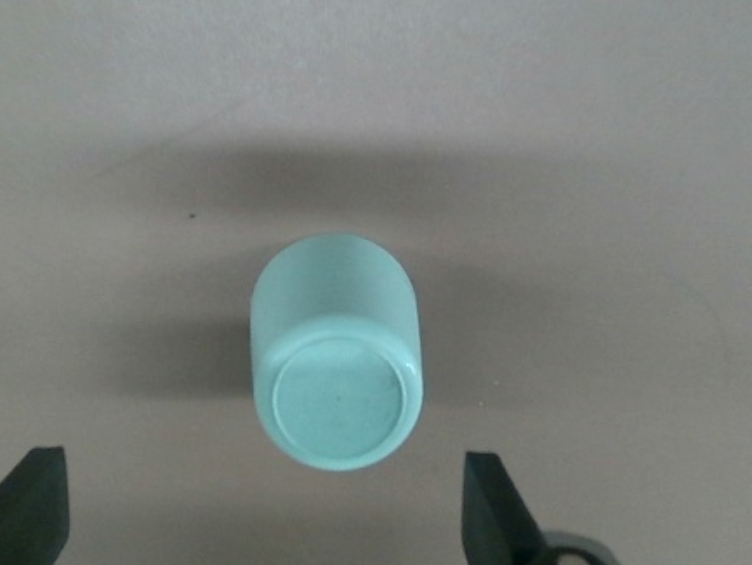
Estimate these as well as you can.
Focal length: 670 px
> the light blue cup at (334, 299) less than 4 cm from the end effector fingertips
Reply YES or NO.
NO
